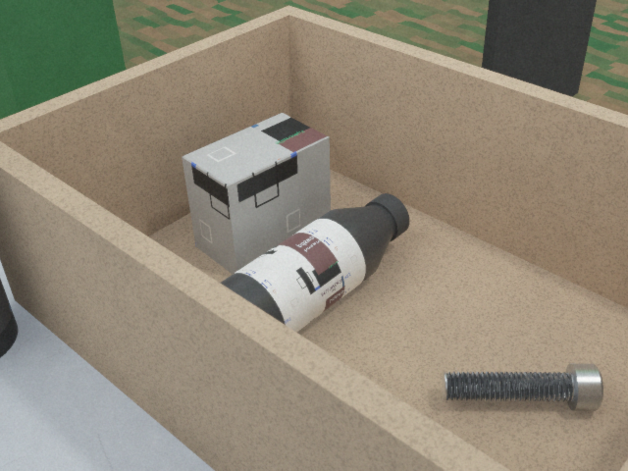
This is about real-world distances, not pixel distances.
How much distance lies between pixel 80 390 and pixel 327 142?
8.46 inches

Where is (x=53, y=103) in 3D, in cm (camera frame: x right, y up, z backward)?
(-15.3, 7.8, -44.9)

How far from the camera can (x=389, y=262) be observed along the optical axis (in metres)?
0.506

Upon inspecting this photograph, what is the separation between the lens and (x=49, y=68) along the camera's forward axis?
173.8 centimetres

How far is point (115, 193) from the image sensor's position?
50.0 centimetres

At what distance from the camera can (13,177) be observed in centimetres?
38.6

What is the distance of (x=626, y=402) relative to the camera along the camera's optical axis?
1.328ft

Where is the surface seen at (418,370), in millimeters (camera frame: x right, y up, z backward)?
(59, -77, -428)

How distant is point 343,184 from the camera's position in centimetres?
58.3

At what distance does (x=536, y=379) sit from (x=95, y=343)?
0.239m

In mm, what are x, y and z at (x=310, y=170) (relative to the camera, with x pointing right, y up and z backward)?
(-2, 43, -498)

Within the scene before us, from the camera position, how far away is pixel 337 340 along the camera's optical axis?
449mm

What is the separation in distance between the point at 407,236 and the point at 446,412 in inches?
6.15

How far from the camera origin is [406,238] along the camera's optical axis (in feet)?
1.727

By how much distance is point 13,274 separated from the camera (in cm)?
46.6

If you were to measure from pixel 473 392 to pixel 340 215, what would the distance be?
13.6cm
